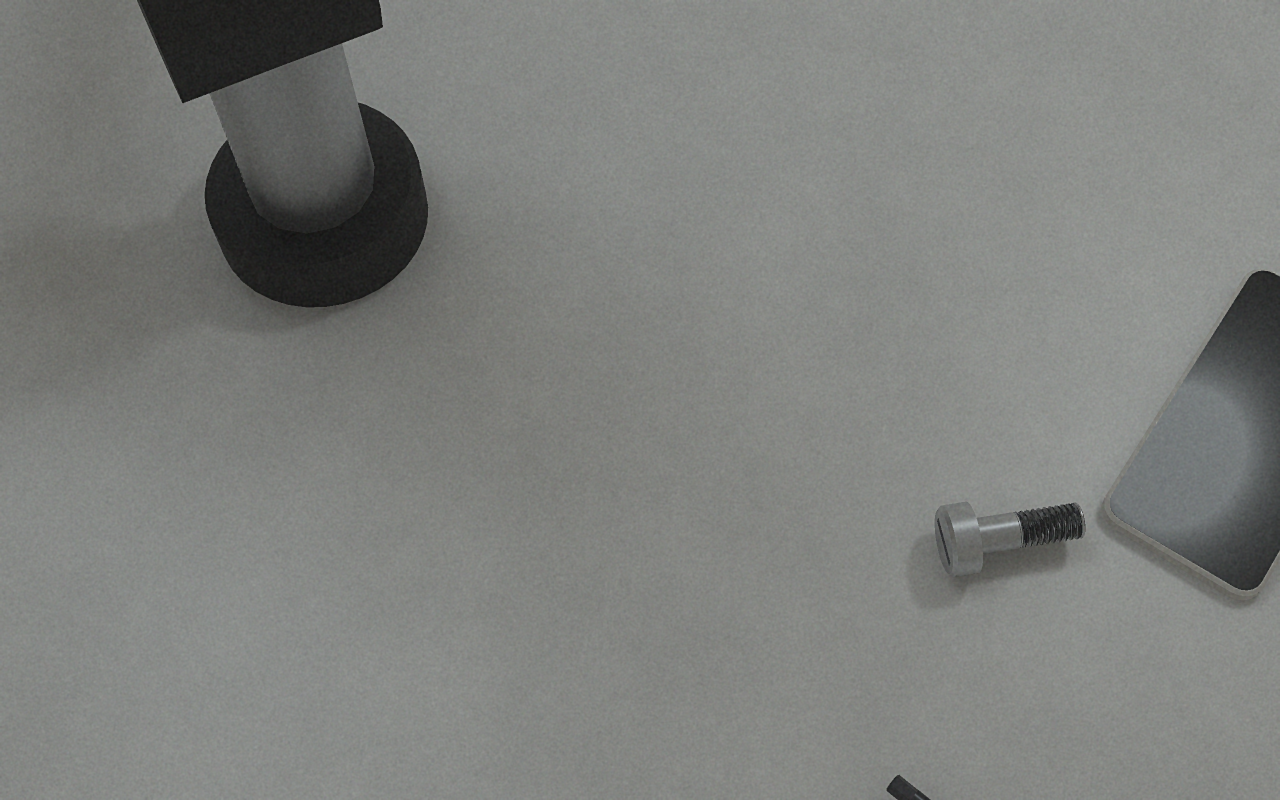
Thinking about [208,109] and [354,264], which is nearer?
[354,264]

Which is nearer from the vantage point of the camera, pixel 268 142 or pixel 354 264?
pixel 268 142

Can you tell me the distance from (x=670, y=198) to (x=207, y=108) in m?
0.235

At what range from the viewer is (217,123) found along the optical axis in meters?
0.825

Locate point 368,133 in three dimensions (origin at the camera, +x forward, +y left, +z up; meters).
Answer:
(0.779, 0.126, 0.124)

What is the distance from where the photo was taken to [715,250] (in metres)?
0.789

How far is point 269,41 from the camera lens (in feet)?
2.053

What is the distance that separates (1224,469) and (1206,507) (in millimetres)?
21

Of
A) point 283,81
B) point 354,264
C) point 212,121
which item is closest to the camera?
point 283,81

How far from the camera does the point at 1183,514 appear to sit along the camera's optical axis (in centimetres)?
71.6

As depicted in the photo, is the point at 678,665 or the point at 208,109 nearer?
the point at 678,665

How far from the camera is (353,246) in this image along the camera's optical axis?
0.751 metres

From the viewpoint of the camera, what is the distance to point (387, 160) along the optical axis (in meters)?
0.772

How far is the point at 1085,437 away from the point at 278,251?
1.210 feet

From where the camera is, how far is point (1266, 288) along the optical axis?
76.7 centimetres

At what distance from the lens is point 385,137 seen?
778mm

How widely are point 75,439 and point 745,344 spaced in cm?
30.4

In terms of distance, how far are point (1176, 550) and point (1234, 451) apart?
2.21 inches

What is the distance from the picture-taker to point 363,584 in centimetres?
71.5

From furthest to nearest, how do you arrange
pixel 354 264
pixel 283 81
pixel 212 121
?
pixel 212 121 > pixel 354 264 > pixel 283 81

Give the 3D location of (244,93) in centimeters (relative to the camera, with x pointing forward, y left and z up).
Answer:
(66.5, 15.7, 12.2)

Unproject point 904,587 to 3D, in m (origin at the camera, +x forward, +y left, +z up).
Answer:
(0.711, -0.112, -0.080)

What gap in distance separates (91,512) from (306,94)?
0.688 ft
